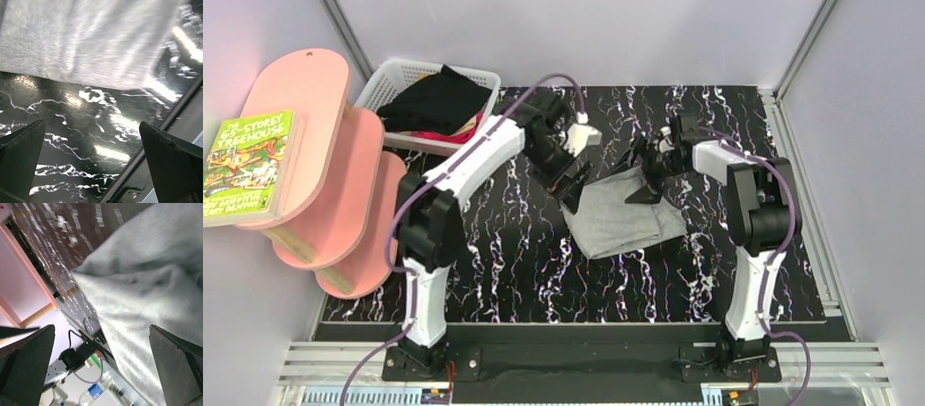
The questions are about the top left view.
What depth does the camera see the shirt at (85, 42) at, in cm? About 20.0 cm.
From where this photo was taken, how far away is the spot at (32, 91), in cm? About 22.2 cm.
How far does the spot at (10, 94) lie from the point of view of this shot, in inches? About 8.3 in.
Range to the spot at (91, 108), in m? About 0.275 m.
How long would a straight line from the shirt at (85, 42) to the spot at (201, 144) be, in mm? About 455 mm.
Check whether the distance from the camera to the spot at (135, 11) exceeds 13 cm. Yep.
